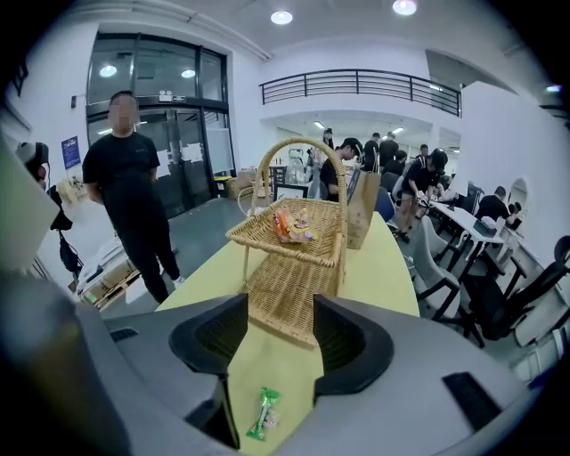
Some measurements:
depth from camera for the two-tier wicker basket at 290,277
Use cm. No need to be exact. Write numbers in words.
Thirty-six centimetres
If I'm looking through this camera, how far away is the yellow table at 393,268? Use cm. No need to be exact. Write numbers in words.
Thirty-seven centimetres
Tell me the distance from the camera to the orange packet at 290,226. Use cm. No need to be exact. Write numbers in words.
Nineteen centimetres
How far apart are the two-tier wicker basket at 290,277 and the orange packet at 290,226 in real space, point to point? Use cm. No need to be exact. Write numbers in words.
Twenty-one centimetres
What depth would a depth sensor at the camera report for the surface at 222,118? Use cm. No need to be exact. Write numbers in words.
Three hundred nine centimetres
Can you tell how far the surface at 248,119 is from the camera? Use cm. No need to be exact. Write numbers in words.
Three hundred forty-four centimetres
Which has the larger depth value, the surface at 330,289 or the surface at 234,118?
The surface at 234,118
